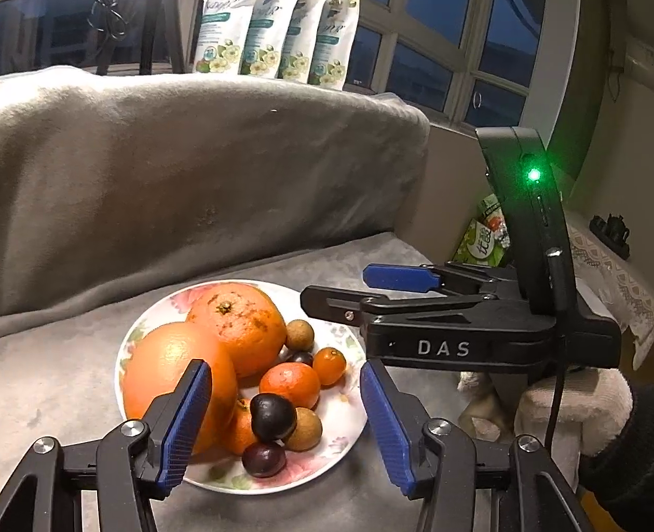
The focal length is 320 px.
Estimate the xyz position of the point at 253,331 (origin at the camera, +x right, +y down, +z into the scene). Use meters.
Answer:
(-0.047, 0.042, 0.198)

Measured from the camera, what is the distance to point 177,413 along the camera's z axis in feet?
0.265

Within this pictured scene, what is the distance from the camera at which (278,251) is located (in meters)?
0.371

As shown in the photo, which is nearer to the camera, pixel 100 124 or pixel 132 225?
pixel 100 124

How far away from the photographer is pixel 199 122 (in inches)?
8.90

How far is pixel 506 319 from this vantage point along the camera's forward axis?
4.51 inches

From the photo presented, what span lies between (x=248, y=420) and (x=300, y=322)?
9.2cm

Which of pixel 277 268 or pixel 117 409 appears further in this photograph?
pixel 277 268

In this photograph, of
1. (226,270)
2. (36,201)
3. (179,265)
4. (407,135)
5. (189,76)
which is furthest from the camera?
(407,135)

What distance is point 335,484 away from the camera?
171 mm

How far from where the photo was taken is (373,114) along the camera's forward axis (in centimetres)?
34.7

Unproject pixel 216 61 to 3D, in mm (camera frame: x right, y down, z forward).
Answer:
(-143, -288, 358)

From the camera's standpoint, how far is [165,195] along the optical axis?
0.791ft

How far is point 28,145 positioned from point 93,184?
6.5 cm

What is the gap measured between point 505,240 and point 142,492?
2.558 feet

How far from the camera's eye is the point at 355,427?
0.600ft

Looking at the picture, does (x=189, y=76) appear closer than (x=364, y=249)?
Yes

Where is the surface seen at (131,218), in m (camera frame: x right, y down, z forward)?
(-0.162, -0.042, 0.228)

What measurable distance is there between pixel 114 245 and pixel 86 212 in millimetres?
46

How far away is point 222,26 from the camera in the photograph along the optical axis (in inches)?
12.92

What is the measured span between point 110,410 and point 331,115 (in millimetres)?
335

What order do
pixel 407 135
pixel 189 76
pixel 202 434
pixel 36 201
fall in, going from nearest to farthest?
pixel 202 434, pixel 36 201, pixel 189 76, pixel 407 135

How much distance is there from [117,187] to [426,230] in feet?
1.826
